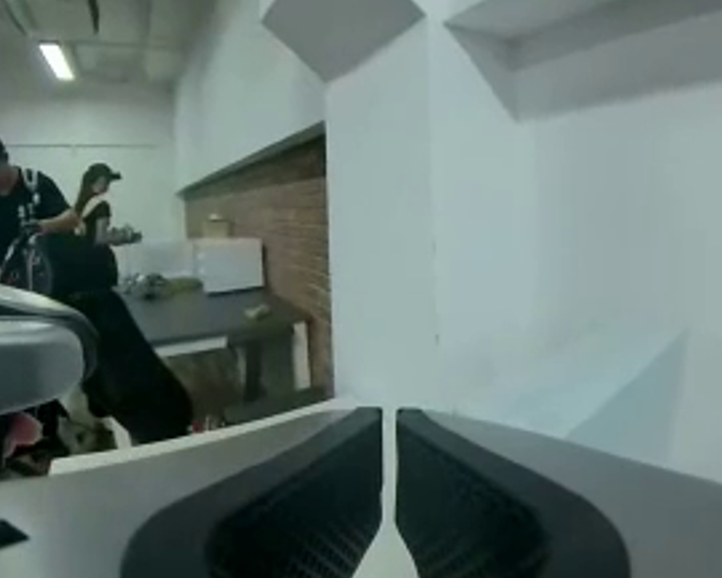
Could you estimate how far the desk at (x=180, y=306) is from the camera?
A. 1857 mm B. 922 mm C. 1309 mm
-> A.
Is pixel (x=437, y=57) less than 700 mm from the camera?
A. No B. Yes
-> B.
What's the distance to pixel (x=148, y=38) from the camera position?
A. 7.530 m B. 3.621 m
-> B.
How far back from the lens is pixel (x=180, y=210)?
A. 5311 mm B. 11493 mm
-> A.
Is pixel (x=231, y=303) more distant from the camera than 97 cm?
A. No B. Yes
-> B.
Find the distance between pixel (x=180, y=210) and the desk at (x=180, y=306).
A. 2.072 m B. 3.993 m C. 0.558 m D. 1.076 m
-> B.
